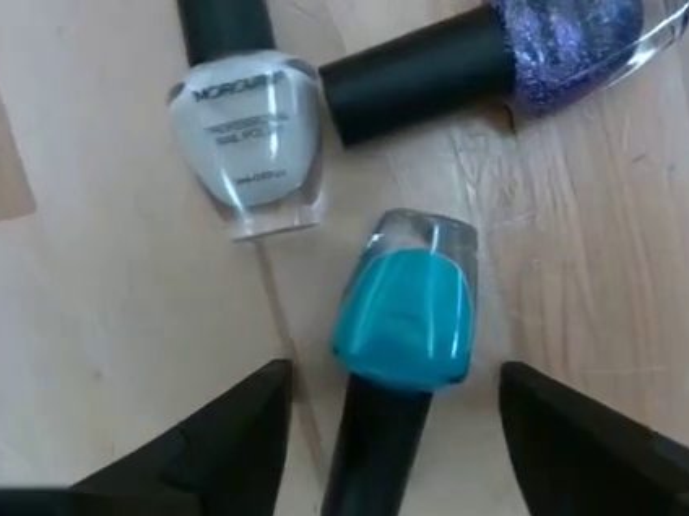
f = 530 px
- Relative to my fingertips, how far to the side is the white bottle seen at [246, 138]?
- 2.7 cm to the left.
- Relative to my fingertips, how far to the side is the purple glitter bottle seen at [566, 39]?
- 2.5 cm to the right.
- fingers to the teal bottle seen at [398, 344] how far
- 2.8 cm.
